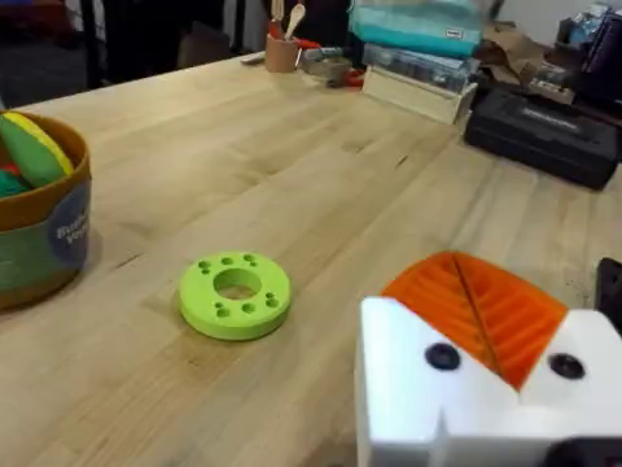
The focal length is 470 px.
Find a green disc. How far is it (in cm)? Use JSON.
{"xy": [235, 286], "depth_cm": 37.9}
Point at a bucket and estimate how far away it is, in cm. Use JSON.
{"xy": [8, 241], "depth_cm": 28.8}
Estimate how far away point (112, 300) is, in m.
0.349
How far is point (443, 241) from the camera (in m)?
0.495
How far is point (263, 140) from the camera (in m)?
0.599
